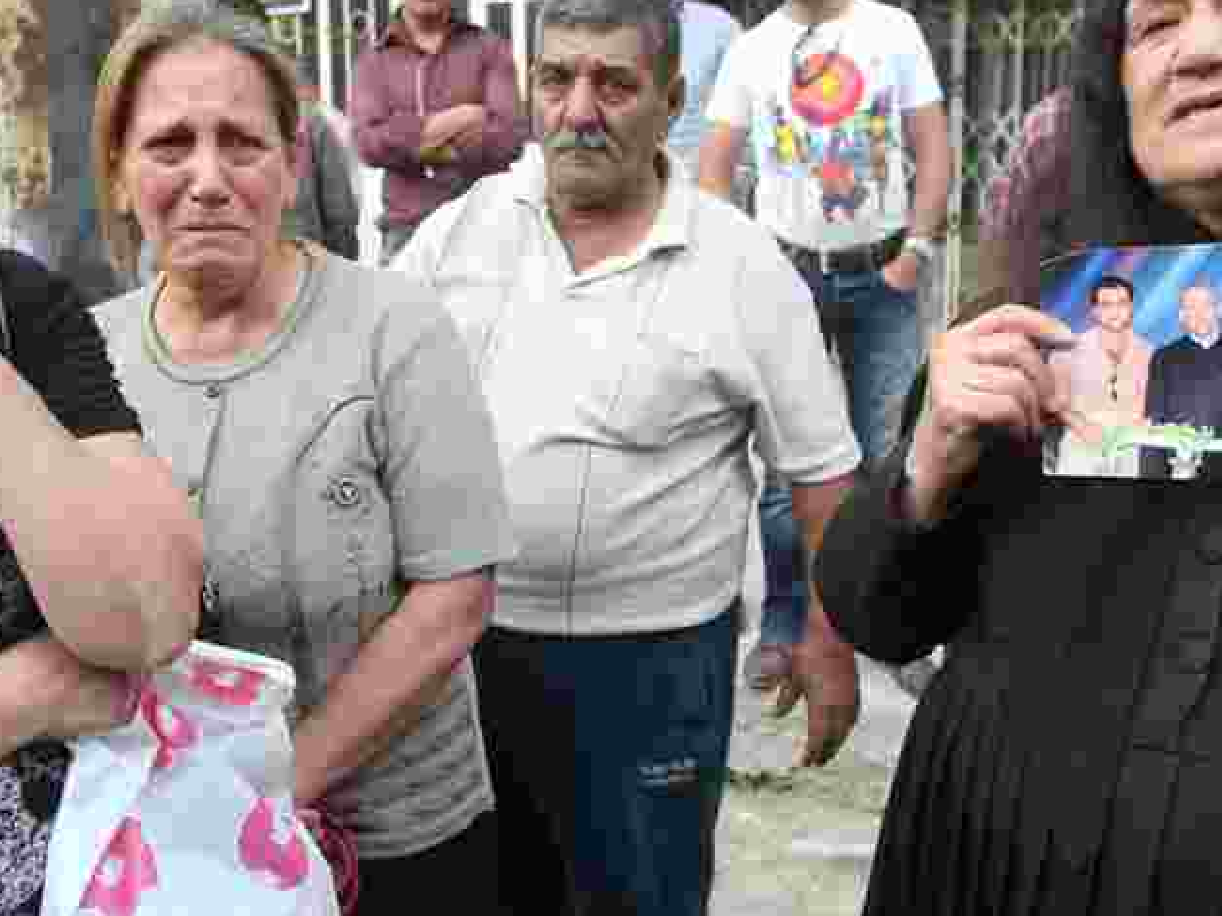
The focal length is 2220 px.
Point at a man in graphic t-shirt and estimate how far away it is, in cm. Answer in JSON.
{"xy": [835, 184], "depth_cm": 458.1}
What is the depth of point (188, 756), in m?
2.104
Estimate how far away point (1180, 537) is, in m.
2.064
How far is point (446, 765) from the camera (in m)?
2.593
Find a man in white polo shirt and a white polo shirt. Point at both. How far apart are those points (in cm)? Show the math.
Man in white polo shirt: at (632, 535), depth ≈ 293.6 cm
White polo shirt: at (632, 397), depth ≈ 289.3 cm
Offset across the image ≈ 17.9 cm
Depth offset = 293.6 - 289.3 = 4.3 cm
Total distance = √(offset across the image² + depth offset²) = √(17.9² + 4.3²) = 18.4 cm
